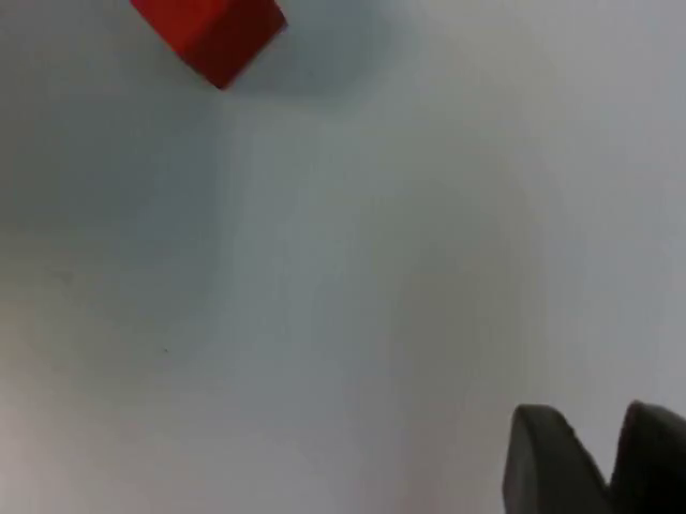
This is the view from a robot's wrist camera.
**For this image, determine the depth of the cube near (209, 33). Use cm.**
29.6 centimetres, roughly.

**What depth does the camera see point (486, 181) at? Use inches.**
Depth: 12.6 inches.

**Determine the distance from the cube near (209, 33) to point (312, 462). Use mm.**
roughly 211 millimetres

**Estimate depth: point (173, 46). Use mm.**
299 millimetres from the camera.

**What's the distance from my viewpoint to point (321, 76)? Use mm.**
It's 338 millimetres away.

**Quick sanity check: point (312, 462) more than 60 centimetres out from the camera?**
no

